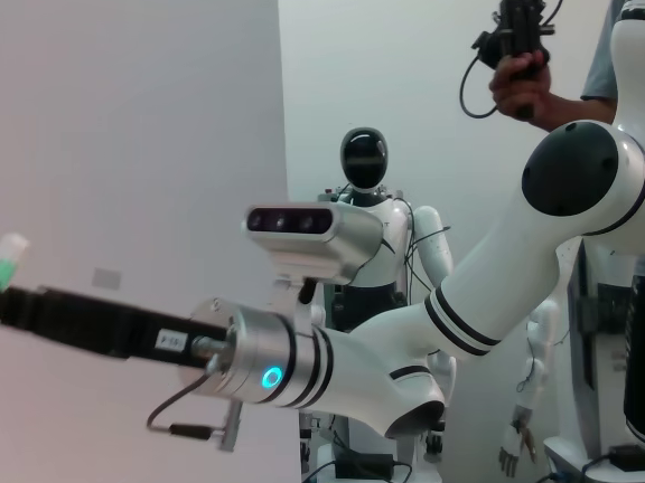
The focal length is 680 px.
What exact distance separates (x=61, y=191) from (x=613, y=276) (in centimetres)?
220.1

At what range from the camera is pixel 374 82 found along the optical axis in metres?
2.76

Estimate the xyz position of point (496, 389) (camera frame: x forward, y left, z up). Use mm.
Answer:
(2834, -713, -610)

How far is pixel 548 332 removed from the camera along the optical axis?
7.800 ft

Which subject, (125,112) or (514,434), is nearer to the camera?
(125,112)

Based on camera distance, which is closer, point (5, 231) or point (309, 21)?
point (5, 231)

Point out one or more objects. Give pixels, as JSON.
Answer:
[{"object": "person", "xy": [600, 70]}]

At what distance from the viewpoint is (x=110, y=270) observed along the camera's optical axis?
0.74 meters

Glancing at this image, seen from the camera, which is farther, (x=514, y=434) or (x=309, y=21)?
(x=309, y=21)

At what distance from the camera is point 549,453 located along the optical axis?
276.3 centimetres

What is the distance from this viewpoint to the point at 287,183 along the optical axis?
74.7cm

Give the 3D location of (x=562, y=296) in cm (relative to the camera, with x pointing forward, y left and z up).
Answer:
(256.6, -88.7, -20.6)

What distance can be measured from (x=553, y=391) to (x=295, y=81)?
1664mm

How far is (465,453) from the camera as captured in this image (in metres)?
2.83

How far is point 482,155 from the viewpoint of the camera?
2.80m

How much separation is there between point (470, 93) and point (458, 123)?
0.435 feet

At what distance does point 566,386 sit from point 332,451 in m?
0.98

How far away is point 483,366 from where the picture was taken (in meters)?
2.83
